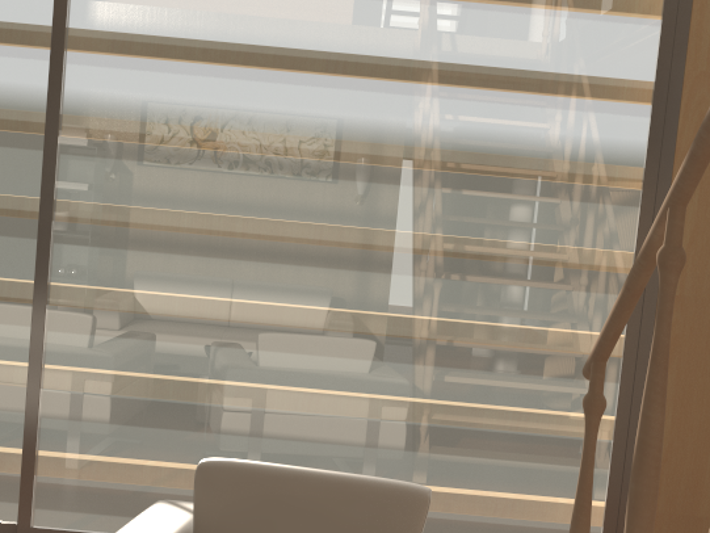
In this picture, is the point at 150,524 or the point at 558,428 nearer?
the point at 150,524

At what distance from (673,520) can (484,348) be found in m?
0.95

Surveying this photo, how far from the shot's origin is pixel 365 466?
167 inches

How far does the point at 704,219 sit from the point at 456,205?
890 mm

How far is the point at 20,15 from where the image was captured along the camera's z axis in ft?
13.6

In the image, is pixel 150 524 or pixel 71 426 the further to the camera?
pixel 71 426

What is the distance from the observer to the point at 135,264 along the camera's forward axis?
13.7 ft

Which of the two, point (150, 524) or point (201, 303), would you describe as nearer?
point (150, 524)

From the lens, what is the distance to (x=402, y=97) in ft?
13.7

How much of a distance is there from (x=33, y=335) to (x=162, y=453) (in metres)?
0.63

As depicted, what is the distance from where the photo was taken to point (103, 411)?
4200 mm

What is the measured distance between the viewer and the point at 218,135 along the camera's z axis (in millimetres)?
4153

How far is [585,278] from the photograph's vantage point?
422cm

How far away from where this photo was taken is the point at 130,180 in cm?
415

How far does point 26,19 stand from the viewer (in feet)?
13.6

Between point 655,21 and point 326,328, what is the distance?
1594 mm

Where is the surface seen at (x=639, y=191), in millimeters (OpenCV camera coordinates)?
(1017, -268, 4207)

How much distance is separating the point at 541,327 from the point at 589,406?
5.66ft

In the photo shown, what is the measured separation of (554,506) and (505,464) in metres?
0.24

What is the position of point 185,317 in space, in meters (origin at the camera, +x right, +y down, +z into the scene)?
(-0.61, 0.18, 4.19)

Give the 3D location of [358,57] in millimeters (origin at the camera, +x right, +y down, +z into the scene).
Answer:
(13, -741, 4149)
